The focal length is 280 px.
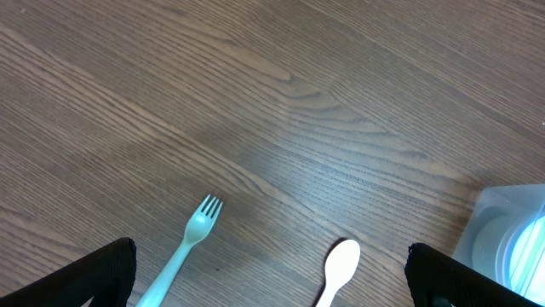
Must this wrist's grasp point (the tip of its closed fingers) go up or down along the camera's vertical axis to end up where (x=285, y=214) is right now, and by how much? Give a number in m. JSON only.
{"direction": "down", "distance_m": 0.033}

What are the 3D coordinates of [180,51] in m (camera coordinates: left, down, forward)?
(0.108, -0.120, 0.322)

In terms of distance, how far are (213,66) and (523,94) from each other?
0.383 m

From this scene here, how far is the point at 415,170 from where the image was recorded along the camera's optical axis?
1.063ft

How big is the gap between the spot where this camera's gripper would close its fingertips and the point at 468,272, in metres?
0.057

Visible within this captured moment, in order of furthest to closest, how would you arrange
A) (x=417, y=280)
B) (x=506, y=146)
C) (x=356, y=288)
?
(x=506, y=146)
(x=356, y=288)
(x=417, y=280)

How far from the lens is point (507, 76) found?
0.343m

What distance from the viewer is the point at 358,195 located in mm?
317

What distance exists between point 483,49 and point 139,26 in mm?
423

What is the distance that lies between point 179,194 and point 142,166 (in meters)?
0.052

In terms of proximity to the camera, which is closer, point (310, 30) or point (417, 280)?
point (417, 280)

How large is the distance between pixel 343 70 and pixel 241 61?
12.2cm

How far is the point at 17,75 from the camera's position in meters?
0.308

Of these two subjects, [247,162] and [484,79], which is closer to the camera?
[247,162]

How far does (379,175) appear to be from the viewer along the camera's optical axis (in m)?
0.321

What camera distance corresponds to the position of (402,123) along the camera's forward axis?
32.9 centimetres

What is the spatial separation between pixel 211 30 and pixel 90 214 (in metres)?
0.248

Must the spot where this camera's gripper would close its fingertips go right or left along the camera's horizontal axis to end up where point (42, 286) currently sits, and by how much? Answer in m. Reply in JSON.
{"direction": "left", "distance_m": 0.051}

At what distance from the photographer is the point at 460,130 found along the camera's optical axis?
1.090 feet

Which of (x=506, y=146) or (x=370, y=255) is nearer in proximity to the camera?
(x=370, y=255)

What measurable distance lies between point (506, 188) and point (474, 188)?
29 mm

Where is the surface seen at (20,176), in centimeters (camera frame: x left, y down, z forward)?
(27.6, 2.4, 29.8)

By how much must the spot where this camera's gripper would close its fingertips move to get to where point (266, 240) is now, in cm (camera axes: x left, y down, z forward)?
(0.6, 6.2, 21.1)

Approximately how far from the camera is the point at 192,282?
0.978ft

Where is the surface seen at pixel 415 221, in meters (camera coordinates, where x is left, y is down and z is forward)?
(-0.165, 0.077, 0.318)

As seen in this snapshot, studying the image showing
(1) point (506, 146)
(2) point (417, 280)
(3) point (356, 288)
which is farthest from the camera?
(1) point (506, 146)

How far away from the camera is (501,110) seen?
1.108 feet
